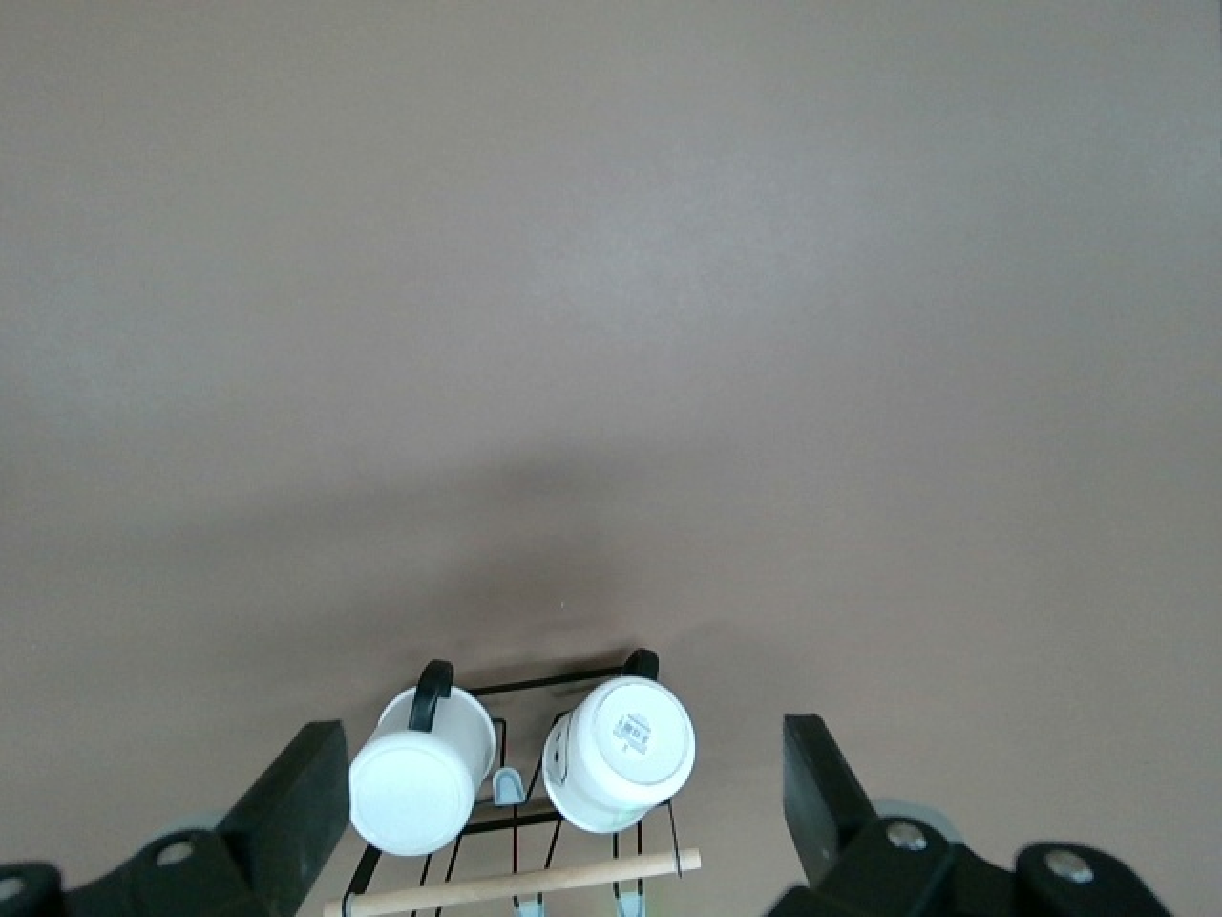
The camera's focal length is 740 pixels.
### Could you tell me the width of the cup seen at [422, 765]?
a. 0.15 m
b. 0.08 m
b. 0.08 m

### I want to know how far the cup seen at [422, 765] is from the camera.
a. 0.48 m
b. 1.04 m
a. 0.48 m

